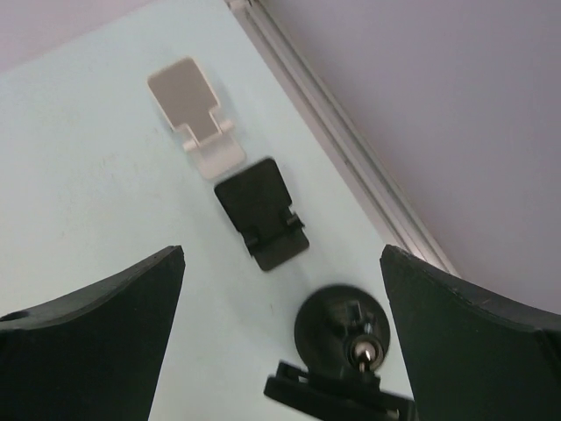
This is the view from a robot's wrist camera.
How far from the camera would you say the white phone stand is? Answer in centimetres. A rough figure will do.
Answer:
40
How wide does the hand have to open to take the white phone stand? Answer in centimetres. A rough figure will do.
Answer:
6
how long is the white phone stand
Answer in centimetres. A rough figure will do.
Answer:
15
